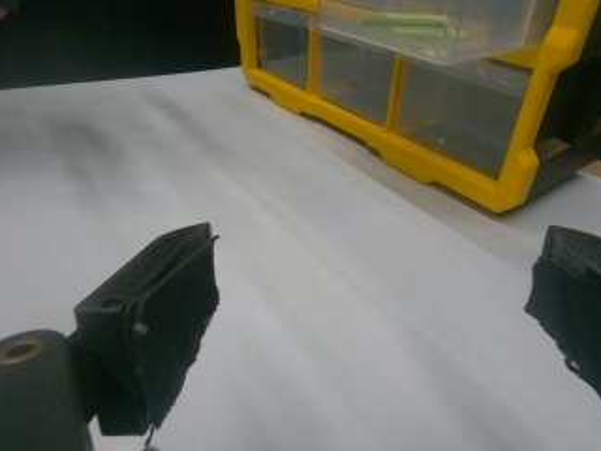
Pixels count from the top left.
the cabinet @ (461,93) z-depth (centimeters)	29.6
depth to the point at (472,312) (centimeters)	22.0
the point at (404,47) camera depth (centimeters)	21.9
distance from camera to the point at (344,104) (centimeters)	41.4
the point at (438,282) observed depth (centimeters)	24.0
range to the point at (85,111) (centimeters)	45.8
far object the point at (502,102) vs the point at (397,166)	point at (397,166)
